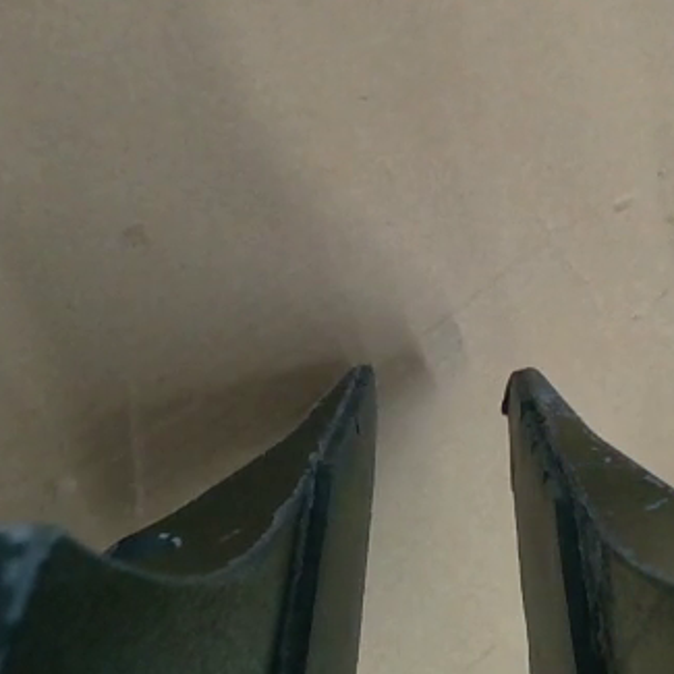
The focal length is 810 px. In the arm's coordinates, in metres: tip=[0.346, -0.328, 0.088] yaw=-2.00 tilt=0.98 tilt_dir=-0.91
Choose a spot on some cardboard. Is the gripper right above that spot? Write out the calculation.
Cardboard: at (363, 86)
Going straight down, the gripper lands at: (418, 381)
Error right in the picture ≈ -0.011 m
Error up in the picture ≈ 0.057 m
Picture right, in the arm's axes = (cos(yaw), sin(yaw)) = (cos(-2.00), sin(-2.00)) = (-0.416, -0.909)
Picture up, in the arm's axes = (-sin(yaw), cos(yaw)) = (0.909, -0.416)
Move = error right * picture right + error up * picture up = -0.011 * (-0.416, -0.909) + 0.057 * (0.909, -0.416) = (0.056, -0.014) m
New position = tip + move = (0.346, -0.328) + (0.056, -0.014) = (0.402, -0.342) m
Length of the move = sqrt(0.056^2 + (-0.014)^2) = 0.058 m
Lined up (within 0.02 m)? 0.058 >= 0.02, so no
